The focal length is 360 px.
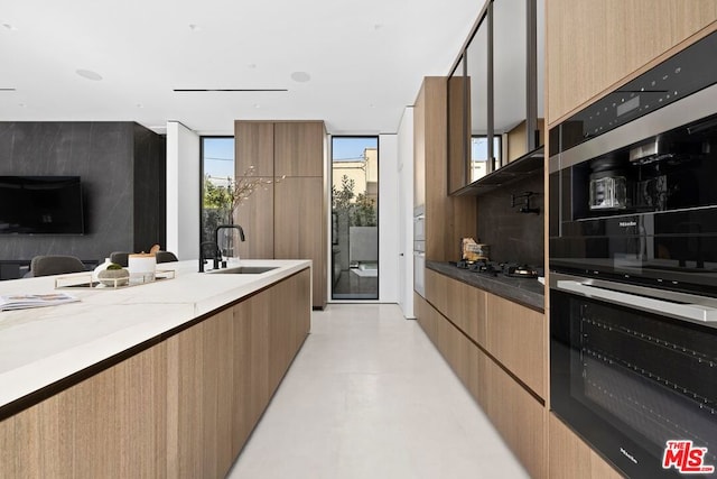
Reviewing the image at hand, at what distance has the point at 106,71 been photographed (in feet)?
13.8

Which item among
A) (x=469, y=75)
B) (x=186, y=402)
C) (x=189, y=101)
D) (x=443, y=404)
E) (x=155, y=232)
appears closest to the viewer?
(x=186, y=402)

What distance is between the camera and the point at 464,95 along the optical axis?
332 cm

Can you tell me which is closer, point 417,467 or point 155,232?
point 417,467

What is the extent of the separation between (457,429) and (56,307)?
189cm

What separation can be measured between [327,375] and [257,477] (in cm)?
123

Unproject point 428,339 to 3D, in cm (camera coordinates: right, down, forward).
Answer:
(75, 106, 379)

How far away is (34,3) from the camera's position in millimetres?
3029

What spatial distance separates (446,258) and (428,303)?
53 cm

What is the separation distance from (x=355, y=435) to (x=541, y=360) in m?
1.05

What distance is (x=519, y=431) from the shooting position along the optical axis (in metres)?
1.60

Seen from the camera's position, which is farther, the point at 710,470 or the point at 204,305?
the point at 204,305

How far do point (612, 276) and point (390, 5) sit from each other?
287cm

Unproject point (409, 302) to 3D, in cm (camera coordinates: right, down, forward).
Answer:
(70, 86, 485)

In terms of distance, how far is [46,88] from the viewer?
4645mm

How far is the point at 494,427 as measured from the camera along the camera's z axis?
6.45 ft

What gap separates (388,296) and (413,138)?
9.03ft

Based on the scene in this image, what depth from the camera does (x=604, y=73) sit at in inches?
42.5

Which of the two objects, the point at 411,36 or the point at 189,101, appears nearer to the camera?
the point at 411,36

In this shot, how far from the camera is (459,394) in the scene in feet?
7.93

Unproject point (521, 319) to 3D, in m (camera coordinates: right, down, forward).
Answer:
(0.72, 0.35, 1.57)

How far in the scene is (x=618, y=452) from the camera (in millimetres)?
987

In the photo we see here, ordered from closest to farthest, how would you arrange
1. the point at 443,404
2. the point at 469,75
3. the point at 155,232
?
the point at 443,404 < the point at 469,75 < the point at 155,232
